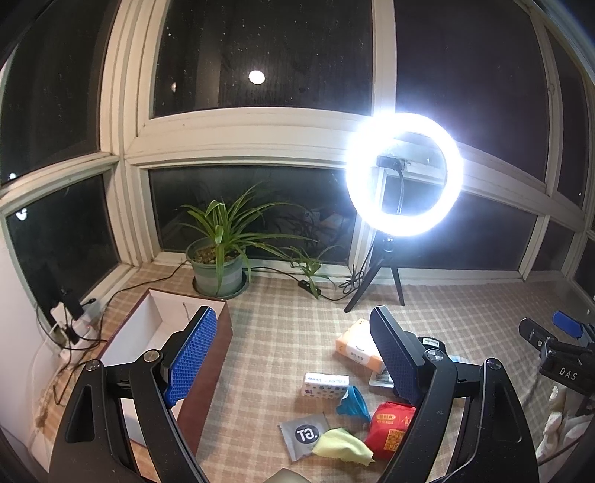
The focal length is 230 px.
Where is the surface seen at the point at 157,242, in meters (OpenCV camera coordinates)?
(-0.468, -0.019, 0.687)

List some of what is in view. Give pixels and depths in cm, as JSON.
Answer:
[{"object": "potted plant", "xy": [219, 268], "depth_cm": 43.5}, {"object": "tissue pack", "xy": [356, 349], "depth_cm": 38.8}, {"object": "red-brown open box", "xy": [156, 334], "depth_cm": 42.5}, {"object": "grey sachet", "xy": [302, 435], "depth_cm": 26.9}, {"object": "small white pack", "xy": [325, 383], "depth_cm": 31.8}]

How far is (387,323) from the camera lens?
0.093m

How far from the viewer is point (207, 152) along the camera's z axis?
0.505m

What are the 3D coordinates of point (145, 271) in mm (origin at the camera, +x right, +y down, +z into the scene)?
(-486, 77, 637)

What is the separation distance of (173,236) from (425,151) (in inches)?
31.15

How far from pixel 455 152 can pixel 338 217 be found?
0.366 meters

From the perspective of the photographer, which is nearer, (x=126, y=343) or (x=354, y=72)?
(x=126, y=343)

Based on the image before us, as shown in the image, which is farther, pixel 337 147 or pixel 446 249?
pixel 446 249

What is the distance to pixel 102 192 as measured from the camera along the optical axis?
1.613 feet

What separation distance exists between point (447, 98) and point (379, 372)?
705 mm

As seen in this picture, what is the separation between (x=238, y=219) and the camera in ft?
1.906

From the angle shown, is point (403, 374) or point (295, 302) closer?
point (403, 374)

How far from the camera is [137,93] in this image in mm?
415

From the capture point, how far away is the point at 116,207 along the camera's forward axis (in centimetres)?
53.5

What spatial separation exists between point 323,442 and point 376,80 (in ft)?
2.378

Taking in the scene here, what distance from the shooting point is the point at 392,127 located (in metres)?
0.341

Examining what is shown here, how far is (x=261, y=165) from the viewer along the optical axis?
57.2 cm
